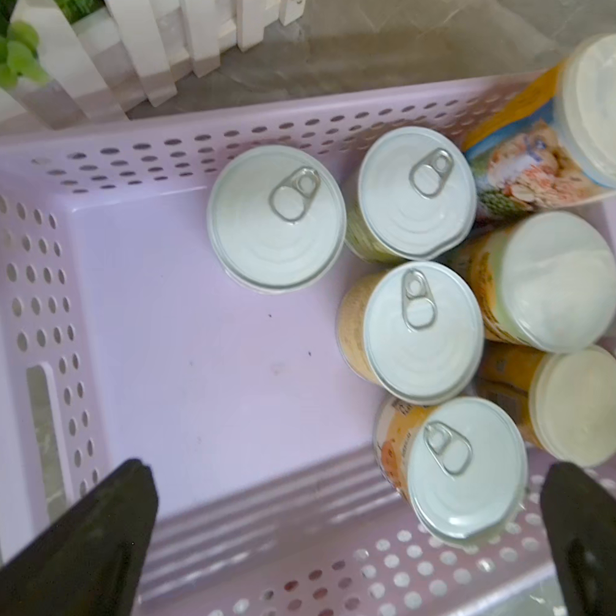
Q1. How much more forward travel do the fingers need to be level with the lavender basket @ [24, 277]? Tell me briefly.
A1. About 10.6 cm.

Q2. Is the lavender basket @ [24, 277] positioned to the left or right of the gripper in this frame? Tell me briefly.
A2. From what I can see, left.

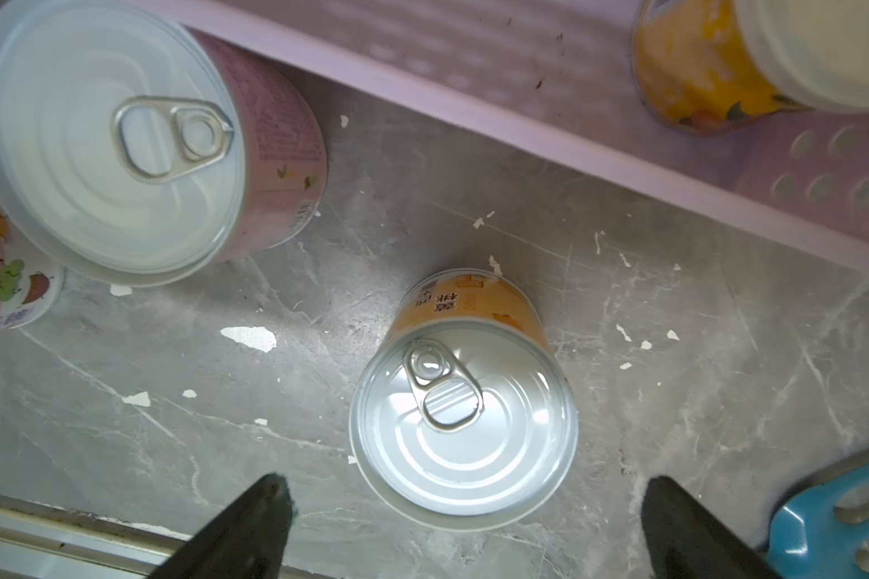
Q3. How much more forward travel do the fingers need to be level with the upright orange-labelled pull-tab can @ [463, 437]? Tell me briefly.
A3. About 3.1 cm.

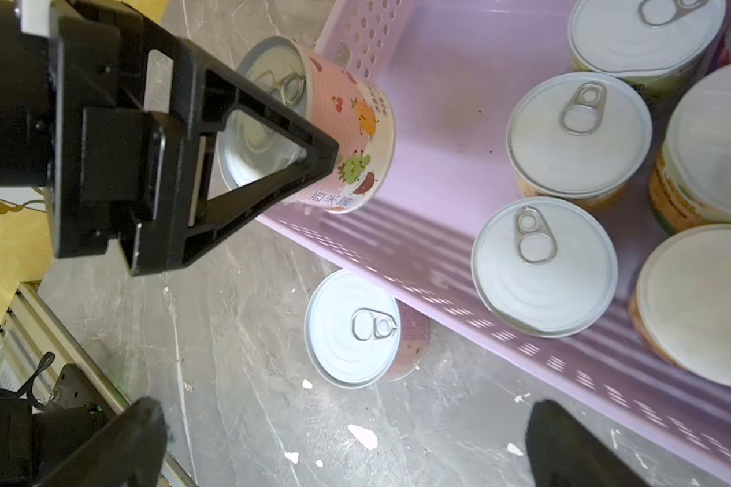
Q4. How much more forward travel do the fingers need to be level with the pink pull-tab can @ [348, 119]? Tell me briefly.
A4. About 12.2 cm.

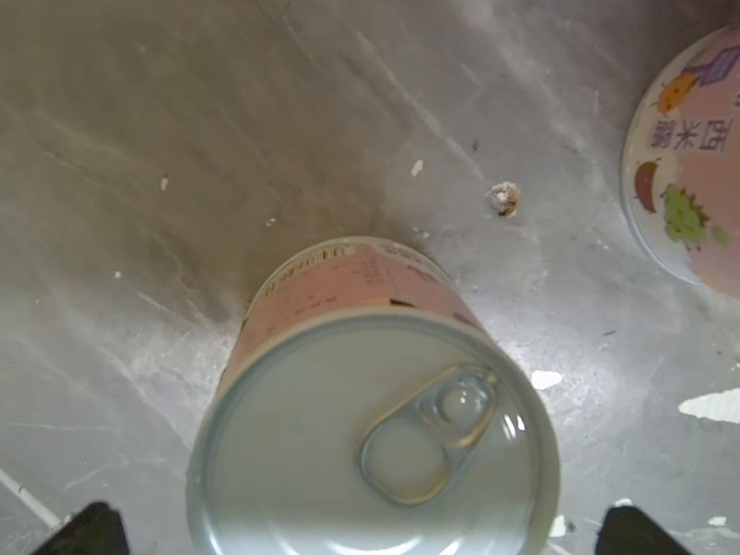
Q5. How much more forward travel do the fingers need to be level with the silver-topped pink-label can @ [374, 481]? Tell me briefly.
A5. About 1.0 cm.

